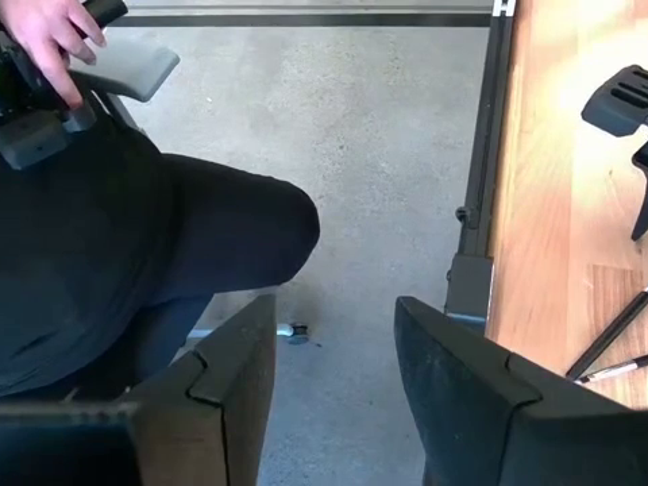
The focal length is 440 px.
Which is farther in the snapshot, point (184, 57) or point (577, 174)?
point (184, 57)

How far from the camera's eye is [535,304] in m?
0.325

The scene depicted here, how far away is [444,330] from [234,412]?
0.144ft

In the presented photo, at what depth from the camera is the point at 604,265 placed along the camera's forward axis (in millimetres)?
328

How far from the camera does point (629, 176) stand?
35.5 centimetres

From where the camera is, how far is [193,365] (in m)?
0.068

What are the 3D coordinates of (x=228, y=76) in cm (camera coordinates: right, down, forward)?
(-37.9, -66.1, 171.2)

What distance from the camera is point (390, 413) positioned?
1086mm

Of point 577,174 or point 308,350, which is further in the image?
point 308,350

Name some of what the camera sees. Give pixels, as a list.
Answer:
- person (72, 257)

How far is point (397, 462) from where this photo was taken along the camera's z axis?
1037mm

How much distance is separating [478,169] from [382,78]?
1.297m

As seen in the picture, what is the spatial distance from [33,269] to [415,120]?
1295mm

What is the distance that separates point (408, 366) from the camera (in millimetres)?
98

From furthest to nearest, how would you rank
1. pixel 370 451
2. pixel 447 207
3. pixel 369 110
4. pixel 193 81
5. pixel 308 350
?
pixel 193 81, pixel 369 110, pixel 447 207, pixel 308 350, pixel 370 451

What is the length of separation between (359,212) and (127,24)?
153.2 centimetres

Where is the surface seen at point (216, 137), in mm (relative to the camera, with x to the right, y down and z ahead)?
(-395, -388, 1582)

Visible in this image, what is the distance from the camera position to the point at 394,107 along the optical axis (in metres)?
1.500
